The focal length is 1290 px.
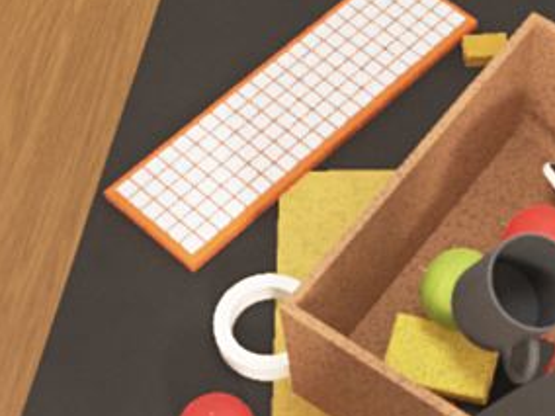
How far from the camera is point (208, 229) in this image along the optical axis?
1321 mm

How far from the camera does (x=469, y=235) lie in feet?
4.292

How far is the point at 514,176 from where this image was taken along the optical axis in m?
1.343

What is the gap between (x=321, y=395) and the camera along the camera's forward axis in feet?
3.896

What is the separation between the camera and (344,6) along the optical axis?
1.467 meters

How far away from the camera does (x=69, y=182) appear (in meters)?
2.261

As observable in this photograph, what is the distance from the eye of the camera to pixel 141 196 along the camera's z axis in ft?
4.425
